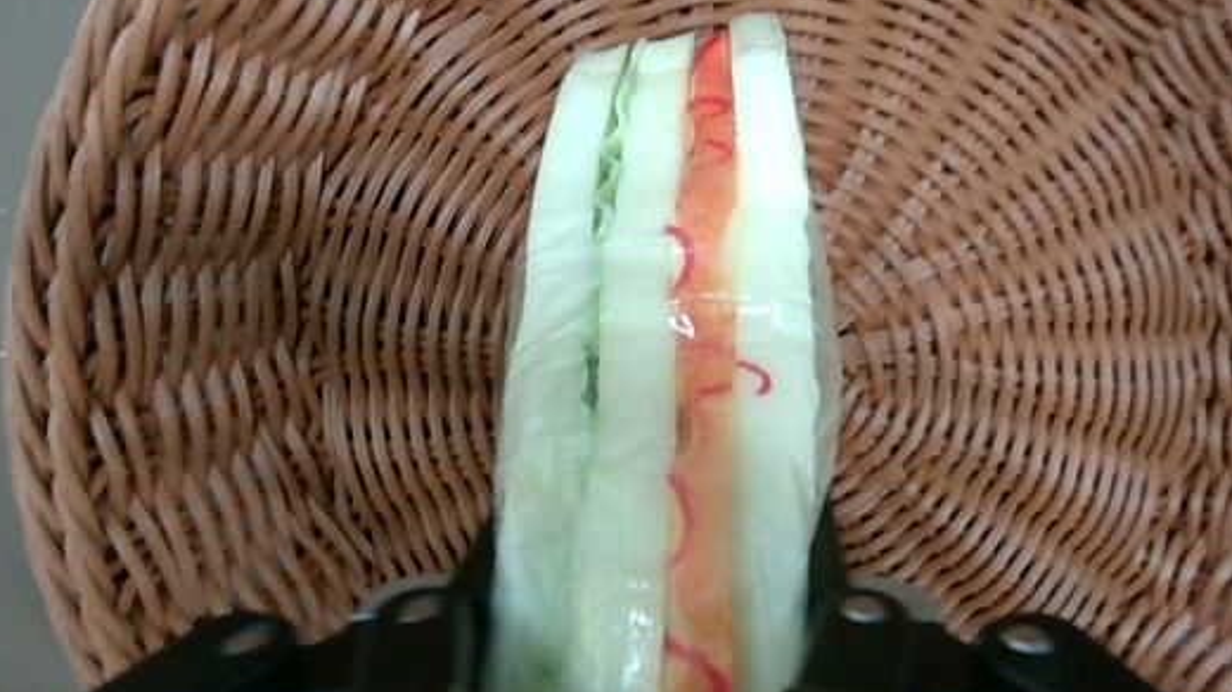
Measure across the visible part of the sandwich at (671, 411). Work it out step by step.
Real span ~ 5.1 cm
Opposite edges: (506, 391), (835, 431)
Apparent span = sqrt((835 - 506)**2 + (431 - 391)**2) = 331 px
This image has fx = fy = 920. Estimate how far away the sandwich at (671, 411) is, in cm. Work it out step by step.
Distance = focal length * real span / apparent span = 920 * 5.1 / 331 = 14.2 cm
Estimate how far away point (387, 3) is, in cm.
19.9
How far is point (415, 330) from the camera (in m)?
0.216
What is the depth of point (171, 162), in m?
0.183
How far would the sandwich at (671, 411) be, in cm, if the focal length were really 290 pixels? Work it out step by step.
Distance = focal length * real span / apparent span = 290 * 5.1 / 331 = 4.5 cm
